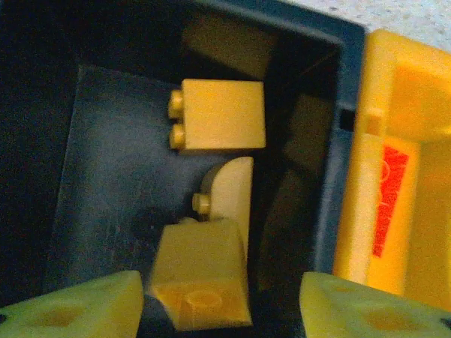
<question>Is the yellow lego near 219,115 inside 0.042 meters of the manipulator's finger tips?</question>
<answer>No.</answer>
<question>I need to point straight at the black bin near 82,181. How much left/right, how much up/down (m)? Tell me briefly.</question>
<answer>About 0.072 meters to the left and 0.004 meters up.</answer>
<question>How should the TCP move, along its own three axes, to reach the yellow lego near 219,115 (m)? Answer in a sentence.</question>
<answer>Move 0.001 meters to the left, 0.038 meters up and 0.066 meters forward.</answer>
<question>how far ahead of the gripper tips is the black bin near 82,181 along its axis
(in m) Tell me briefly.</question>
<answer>That'd be 0.065 meters.</answer>
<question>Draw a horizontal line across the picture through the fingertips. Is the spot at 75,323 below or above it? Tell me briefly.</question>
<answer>In the picture, the spot at 75,323 is below the fingertips.</answer>
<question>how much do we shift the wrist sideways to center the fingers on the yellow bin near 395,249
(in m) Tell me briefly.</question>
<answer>About 0.116 meters to the right.</answer>
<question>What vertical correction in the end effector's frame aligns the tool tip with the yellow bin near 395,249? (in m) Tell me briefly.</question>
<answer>It's 0.056 meters down.</answer>
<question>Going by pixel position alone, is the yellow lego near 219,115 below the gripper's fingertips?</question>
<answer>No.</answer>
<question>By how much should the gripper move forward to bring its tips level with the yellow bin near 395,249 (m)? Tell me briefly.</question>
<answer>0.085 meters from the fingertips.</answer>
